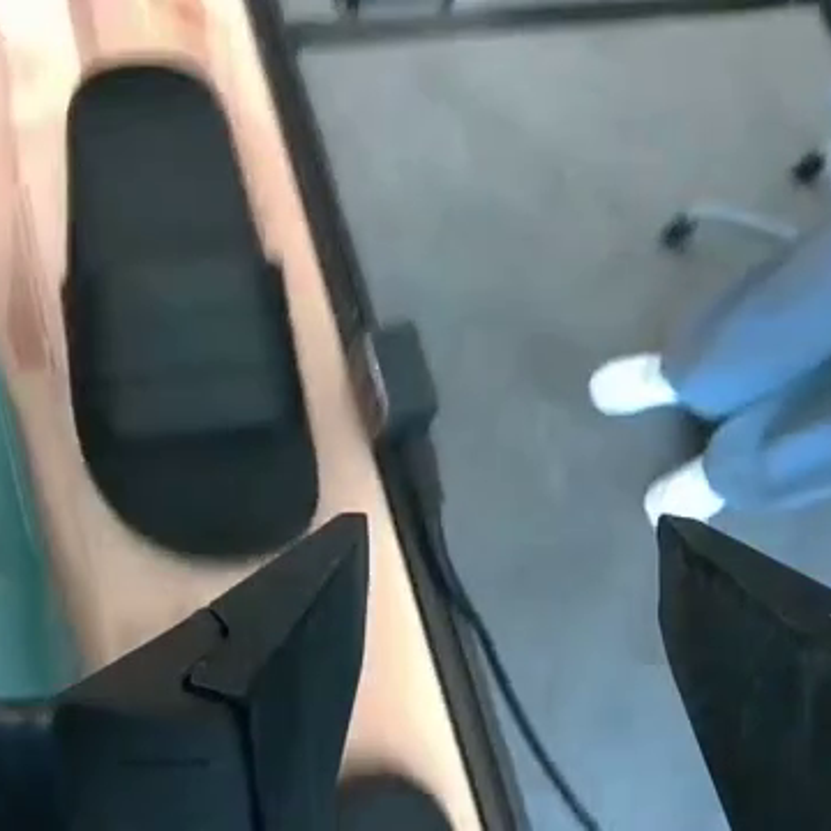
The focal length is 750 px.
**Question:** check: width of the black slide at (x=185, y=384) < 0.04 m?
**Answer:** nope

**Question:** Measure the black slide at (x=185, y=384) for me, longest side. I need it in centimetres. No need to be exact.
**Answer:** 24 cm

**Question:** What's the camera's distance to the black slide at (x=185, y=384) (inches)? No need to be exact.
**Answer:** 12 in

